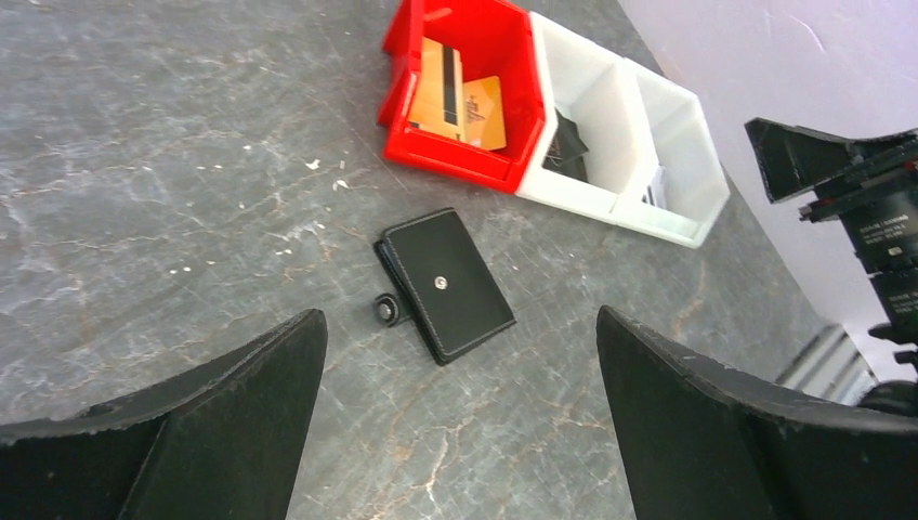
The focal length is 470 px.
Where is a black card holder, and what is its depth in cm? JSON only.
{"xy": [447, 297], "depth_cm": 34.1}
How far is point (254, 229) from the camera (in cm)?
31.0
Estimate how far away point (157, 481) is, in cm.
6.7
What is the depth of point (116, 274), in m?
0.260
